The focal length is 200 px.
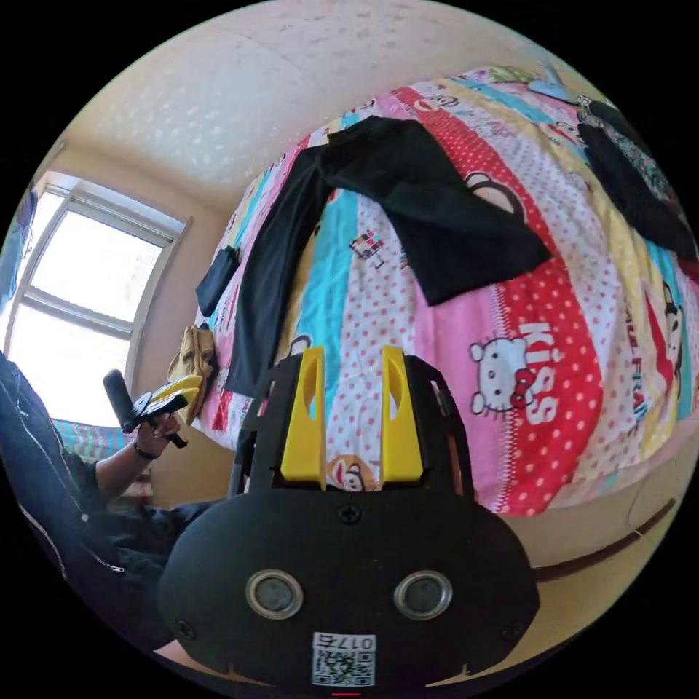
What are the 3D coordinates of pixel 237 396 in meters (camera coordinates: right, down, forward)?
(-0.239, 0.088, 0.390)

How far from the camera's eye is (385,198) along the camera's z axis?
0.933 feet

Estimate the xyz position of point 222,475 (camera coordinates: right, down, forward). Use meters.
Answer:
(-0.914, 0.865, 1.139)

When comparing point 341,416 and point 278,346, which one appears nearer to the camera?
point 341,416

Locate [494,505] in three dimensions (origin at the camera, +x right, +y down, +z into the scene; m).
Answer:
(0.129, 0.133, 0.122)

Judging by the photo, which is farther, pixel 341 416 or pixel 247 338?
pixel 247 338

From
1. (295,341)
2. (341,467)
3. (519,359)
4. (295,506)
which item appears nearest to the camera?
(295,506)

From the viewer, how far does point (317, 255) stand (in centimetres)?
36.0

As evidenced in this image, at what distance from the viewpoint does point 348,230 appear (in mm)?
337

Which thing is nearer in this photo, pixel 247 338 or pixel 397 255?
pixel 397 255

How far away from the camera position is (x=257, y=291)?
1.419 ft

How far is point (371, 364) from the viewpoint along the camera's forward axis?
0.794ft

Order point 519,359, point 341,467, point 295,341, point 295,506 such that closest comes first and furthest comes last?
point 295,506, point 519,359, point 341,467, point 295,341

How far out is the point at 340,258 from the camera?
1.069 feet

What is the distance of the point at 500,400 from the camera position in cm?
14.9

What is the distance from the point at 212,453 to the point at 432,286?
1.567 m

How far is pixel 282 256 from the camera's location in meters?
0.402

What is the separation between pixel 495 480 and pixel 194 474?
1.579 m

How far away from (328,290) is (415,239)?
156 millimetres

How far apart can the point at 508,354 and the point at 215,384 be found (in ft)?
2.032

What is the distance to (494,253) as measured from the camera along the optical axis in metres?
0.184

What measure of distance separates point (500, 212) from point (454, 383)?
0.232 m

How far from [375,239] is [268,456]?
333 millimetres
